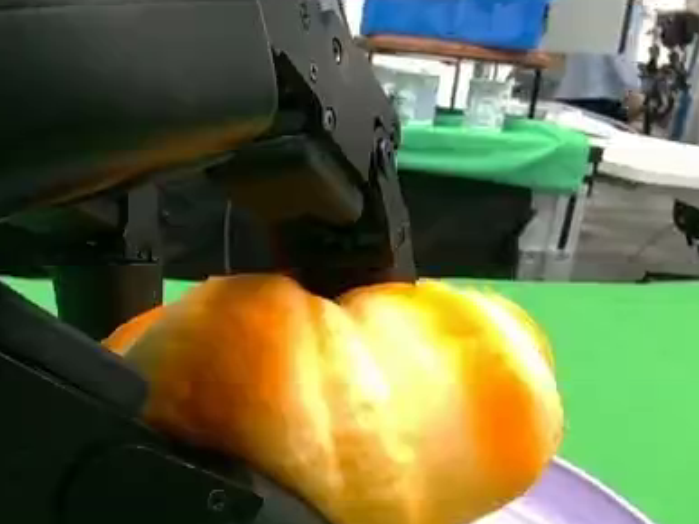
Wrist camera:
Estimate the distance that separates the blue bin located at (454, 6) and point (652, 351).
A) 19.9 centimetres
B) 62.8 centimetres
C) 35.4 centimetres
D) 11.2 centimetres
B
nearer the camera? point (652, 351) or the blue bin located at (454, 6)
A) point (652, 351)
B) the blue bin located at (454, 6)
A
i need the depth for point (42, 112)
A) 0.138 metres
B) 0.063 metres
B
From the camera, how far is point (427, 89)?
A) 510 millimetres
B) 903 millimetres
B
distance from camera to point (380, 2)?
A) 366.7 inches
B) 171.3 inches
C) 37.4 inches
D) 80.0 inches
C
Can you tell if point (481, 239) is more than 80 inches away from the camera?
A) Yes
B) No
B
